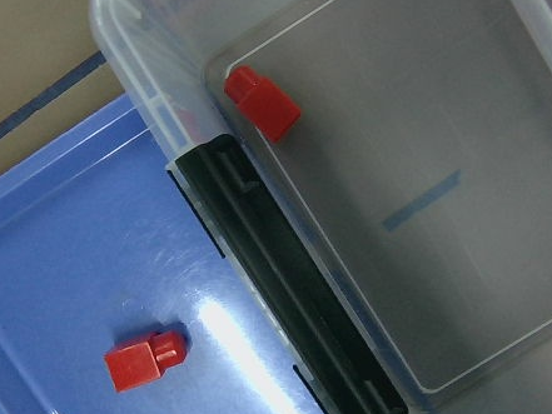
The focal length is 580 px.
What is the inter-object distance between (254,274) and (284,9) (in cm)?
24.7

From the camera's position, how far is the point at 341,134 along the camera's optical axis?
45.4 centimetres

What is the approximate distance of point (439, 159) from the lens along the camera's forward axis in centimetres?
45.3

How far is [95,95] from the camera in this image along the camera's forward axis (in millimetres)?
464

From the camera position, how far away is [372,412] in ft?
0.958

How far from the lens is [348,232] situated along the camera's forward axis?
457 millimetres

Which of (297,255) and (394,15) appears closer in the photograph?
(297,255)

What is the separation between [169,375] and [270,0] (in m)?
0.305

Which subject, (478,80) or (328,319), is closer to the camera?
(328,319)

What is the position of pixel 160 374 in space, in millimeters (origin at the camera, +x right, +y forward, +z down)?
(-88, 442, 129)

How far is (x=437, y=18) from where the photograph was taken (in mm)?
448

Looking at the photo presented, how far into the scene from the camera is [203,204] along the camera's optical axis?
292 millimetres

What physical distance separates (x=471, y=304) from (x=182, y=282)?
0.762 ft

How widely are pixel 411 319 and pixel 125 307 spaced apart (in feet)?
0.755

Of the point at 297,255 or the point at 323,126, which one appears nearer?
the point at 297,255

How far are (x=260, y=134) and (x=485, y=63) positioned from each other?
7.15 inches

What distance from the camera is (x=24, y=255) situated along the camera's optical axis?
46.9cm

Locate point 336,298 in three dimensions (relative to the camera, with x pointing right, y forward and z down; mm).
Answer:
(31, 301, 48)

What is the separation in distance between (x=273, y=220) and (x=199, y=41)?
0.193m

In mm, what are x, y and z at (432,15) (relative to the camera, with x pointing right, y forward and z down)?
(120, 448, -147)

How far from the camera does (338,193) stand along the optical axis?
1.496 feet
